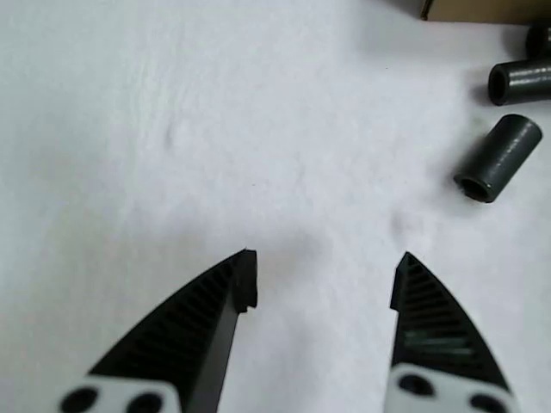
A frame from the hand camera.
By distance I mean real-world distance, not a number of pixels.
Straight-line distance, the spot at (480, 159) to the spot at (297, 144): 7.5 centimetres.
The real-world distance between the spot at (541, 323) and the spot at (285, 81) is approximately 14.8 centimetres.
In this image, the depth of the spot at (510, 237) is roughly 15.9 centimetres.
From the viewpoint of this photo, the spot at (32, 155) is 18.5 centimetres away.
